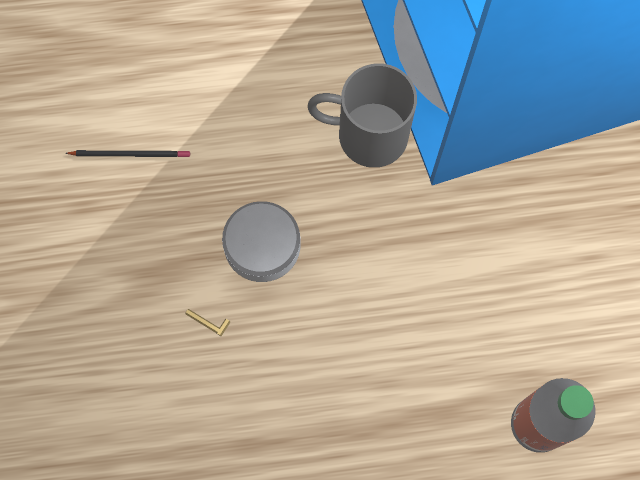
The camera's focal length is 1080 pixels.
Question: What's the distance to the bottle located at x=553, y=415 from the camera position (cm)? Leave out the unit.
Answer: 101.5

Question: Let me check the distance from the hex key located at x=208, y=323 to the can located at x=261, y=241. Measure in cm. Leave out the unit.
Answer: 10.6

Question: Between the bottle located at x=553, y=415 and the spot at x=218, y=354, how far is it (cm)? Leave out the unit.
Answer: 36.8

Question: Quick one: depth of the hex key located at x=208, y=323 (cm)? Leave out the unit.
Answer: 117.8

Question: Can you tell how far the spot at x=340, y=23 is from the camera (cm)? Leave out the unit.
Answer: 128.8

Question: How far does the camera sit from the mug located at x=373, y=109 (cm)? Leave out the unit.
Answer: 125.2

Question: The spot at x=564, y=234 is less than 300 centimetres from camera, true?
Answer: Yes.

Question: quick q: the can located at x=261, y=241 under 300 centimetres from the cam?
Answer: Yes.

